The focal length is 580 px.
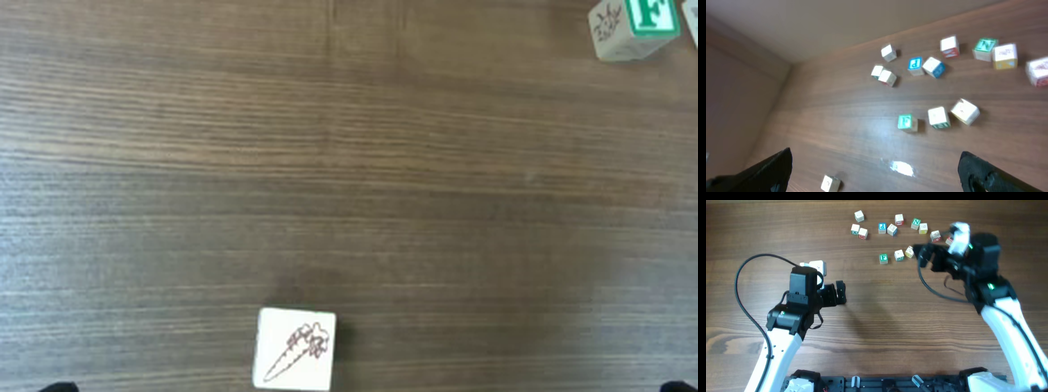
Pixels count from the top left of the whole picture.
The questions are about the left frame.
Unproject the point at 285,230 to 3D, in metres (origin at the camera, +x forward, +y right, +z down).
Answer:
(0.262, -0.028, 0.015)

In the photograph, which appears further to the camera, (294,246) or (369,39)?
(369,39)

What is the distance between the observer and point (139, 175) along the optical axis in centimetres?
25.6

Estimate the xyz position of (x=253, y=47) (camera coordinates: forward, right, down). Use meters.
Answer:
(0.278, -0.045, -0.070)

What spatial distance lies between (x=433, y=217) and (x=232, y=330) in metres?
0.105

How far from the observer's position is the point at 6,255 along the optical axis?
0.789 feet

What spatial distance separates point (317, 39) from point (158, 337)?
6.09 inches

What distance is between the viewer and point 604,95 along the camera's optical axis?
0.307 meters

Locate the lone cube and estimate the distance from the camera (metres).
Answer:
(296, 349), 0.223 metres

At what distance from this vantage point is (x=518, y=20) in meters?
0.308

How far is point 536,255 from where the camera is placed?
281 mm

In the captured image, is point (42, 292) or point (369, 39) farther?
point (369, 39)

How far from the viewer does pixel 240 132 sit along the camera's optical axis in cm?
26.8

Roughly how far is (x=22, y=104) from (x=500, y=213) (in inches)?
8.71

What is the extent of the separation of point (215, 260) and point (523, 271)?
0.145 m

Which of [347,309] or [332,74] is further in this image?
[332,74]

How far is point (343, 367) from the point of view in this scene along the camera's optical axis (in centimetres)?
25.4

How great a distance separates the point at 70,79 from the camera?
0.260 metres
